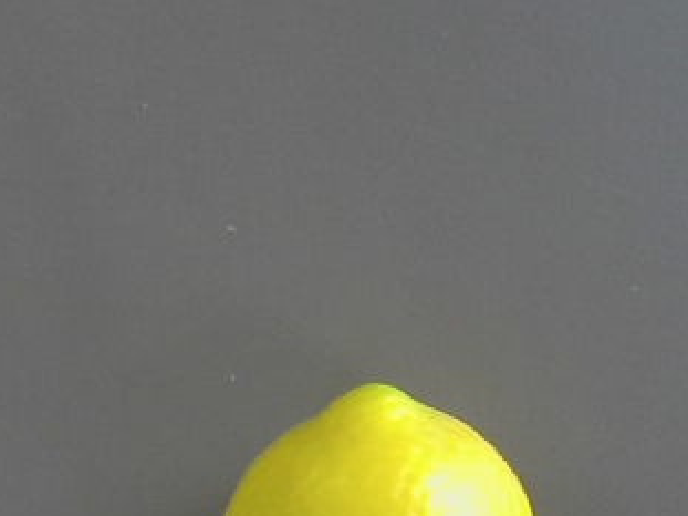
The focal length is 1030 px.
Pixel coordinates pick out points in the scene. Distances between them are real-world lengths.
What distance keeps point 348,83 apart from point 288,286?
0.049 metres

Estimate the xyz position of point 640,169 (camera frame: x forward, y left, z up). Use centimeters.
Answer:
(24.4, -6.8, 2.0)

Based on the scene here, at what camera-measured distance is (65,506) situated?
0.234 meters

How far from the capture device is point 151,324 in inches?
9.33

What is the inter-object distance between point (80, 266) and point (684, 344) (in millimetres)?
141

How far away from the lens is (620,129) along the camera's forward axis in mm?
244

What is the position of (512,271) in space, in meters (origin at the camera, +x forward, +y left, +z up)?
(0.241, -0.039, -0.003)

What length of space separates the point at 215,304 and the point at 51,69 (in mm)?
67

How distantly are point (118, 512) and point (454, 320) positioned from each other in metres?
0.090

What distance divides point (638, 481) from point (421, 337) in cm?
6.0

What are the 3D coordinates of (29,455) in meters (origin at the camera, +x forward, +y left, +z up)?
(0.234, 0.073, -0.046)

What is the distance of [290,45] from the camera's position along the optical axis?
241mm

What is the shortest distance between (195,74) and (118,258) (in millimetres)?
46

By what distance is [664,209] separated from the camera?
0.244 m

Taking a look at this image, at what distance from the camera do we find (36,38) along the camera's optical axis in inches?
9.40

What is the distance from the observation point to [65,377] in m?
0.236

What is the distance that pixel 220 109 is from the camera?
0.787ft

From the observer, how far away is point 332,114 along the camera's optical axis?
0.241 m
